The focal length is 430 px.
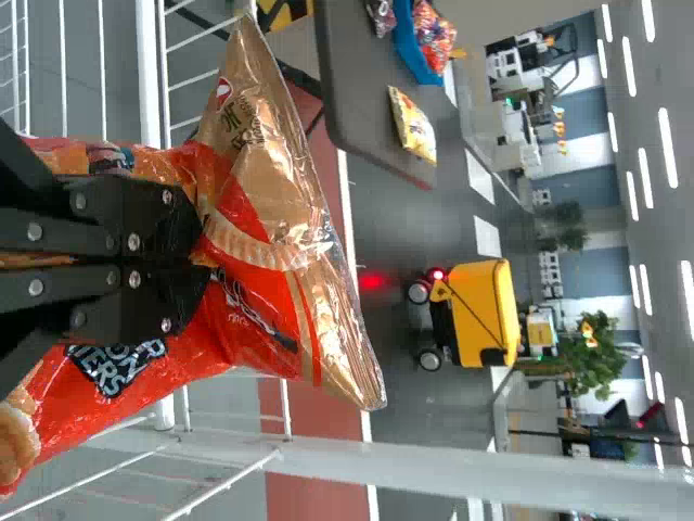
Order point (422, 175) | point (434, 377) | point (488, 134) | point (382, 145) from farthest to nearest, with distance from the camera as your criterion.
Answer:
point (488, 134) > point (434, 377) > point (422, 175) > point (382, 145)

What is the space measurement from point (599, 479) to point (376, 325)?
2.616 m

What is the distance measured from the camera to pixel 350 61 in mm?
1042

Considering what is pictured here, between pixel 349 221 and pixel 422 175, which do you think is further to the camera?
pixel 349 221

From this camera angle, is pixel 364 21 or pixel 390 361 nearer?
pixel 364 21

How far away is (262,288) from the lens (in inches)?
6.19

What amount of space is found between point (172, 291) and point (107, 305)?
26 millimetres

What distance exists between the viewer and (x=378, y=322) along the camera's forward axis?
2.781 metres

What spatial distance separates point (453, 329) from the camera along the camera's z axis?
3104 mm

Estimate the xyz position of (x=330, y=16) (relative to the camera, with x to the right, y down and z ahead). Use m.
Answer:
(-0.050, -0.553, 0.972)

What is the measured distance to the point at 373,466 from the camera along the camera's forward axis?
19.5 cm

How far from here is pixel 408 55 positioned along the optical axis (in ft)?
4.450

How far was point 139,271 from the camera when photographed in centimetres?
12.8

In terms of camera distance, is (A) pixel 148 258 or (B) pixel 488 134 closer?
(A) pixel 148 258

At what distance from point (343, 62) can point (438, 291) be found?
2.296 m

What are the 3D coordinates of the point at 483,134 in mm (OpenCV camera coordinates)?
(1805, -1709, 5868)

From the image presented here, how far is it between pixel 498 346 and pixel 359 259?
114.6 cm

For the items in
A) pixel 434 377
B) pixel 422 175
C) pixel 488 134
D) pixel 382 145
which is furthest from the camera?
pixel 488 134

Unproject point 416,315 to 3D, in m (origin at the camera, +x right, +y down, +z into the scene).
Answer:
(0.509, 0.450, 3.355)

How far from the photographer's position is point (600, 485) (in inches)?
6.15

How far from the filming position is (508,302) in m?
3.004

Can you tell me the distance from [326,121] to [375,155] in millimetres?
190

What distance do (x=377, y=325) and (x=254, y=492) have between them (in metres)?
1.336
